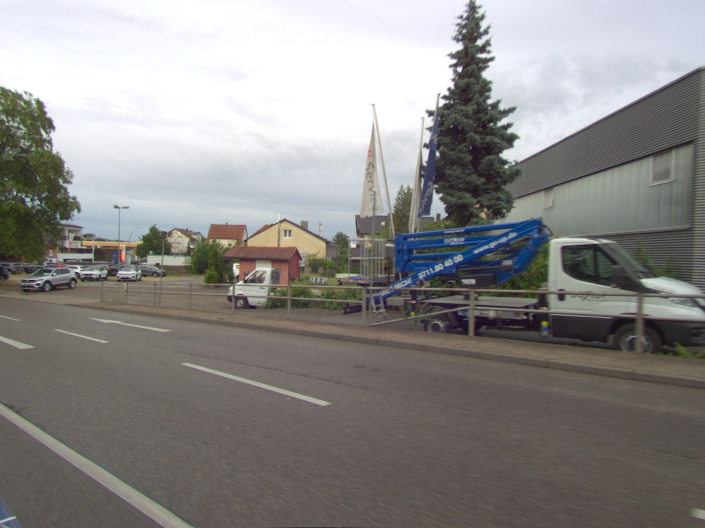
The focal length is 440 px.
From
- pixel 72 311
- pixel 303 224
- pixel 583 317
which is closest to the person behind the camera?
pixel 583 317

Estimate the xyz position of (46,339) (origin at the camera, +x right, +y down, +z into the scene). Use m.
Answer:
(-6.66, 1.59, 9.11)

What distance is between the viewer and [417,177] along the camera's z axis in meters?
18.4

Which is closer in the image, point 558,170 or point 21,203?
point 558,170

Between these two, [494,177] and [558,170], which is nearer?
[494,177]

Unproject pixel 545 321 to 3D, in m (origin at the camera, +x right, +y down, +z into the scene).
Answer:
(3.70, 1.08, 8.77)

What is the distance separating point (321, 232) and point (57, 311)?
57294 millimetres

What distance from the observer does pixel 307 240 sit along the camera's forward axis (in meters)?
64.4

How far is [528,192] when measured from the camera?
78.8 ft

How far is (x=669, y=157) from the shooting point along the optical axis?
1429 centimetres

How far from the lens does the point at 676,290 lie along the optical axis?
7.61 m

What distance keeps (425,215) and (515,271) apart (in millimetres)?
6847

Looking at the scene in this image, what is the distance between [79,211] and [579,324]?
3789 centimetres

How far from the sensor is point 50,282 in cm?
2944

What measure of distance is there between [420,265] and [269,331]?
4250 millimetres

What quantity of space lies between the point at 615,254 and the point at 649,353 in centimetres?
168

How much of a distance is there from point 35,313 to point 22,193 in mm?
22451

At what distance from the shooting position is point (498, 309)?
9.33m

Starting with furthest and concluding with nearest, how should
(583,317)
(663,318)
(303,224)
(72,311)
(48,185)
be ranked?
(303,224) > (48,185) > (72,311) > (583,317) > (663,318)

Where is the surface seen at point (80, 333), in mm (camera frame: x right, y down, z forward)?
(-6466, 1606, 10006)

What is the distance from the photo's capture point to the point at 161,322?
12.4 metres

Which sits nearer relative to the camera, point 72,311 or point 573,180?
point 72,311

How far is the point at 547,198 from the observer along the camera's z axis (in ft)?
73.1
